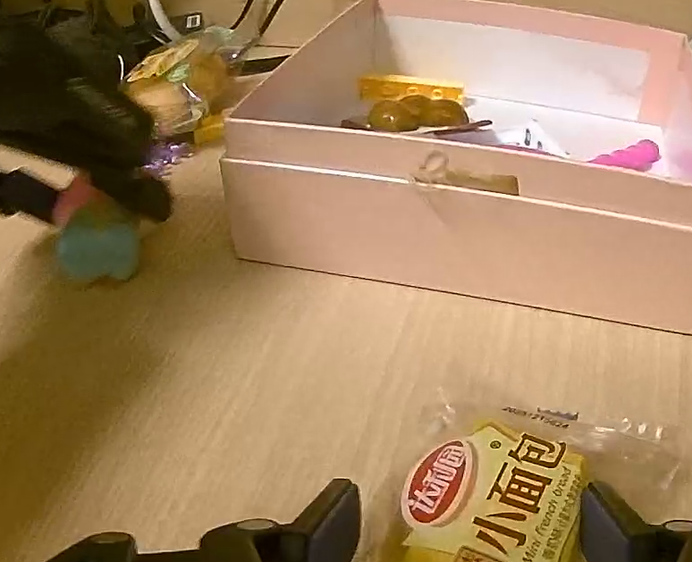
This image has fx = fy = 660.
Need the farther of the wrapped mini bread near <495, 521> and the pink box near <477, 235> from the camera.
The pink box
Need the farther of point <232, 560> and point <341, 146> from the camera.
Point <341, 146>
Need the farther of point <274, 54> and point <46, 287> from the camera.
Point <274, 54>
Need the farther of point <587, 509> and point <668, 236> from the camera.
Point <668, 236>
Looking at this photo, what's the depth of point <280, 504>?
Roughly 7.7 inches
dist point <280, 504> to the wrapped mini bread near <495, 521>?
Roughly 3.6 inches
